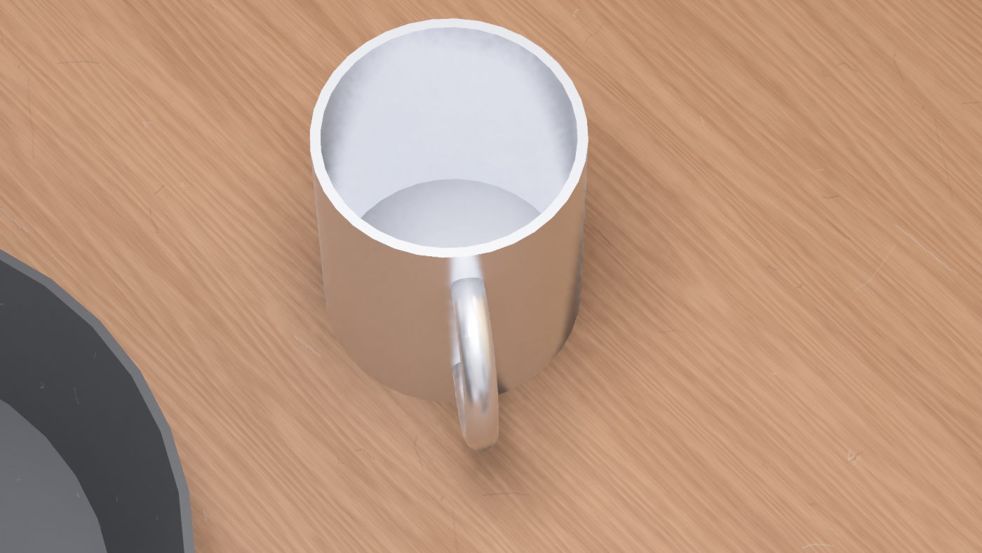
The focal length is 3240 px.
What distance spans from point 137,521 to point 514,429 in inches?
4.76

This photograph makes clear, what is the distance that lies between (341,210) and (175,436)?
0.11 meters

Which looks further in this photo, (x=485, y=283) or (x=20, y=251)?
(x=20, y=251)

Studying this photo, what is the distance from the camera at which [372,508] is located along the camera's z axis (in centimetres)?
97.8

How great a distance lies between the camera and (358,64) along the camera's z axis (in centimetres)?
94.7

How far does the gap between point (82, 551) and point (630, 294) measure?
0.19 metres

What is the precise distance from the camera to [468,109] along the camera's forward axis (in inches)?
38.98

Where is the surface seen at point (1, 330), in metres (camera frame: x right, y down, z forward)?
(-0.148, 0.016, 0.977)

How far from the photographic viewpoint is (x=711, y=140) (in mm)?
1040

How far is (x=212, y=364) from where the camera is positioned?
1.00m

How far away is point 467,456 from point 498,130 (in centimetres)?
10.1

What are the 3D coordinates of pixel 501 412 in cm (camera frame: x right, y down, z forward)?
(0.3, 4.2, 99.3)

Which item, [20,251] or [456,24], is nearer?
[456,24]

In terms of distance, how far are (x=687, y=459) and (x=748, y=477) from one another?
1.9 centimetres

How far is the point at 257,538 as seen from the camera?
97.3 centimetres

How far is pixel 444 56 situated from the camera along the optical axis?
965 millimetres

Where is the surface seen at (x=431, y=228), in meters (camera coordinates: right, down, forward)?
(-0.019, -0.015, 1.020)

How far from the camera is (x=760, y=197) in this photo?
1.03 m

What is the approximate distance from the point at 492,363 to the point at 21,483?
15.8 cm

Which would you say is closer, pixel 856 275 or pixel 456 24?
pixel 456 24

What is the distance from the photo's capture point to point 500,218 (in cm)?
102.1
